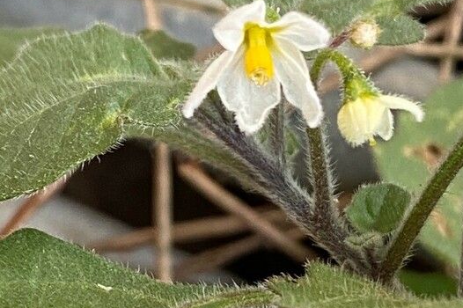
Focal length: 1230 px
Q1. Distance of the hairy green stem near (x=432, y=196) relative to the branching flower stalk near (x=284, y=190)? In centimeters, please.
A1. Approx. 1.2 cm

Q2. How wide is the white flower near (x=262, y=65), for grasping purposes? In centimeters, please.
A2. Approx. 1.1 cm

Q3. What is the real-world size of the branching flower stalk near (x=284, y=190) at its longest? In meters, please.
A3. Approx. 0.018 m

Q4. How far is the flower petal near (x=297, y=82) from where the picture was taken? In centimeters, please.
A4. Approx. 8.6 cm

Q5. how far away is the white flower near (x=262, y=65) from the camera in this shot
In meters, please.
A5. Approx. 0.086 m

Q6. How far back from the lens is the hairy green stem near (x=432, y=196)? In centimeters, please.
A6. Approx. 8.8 cm

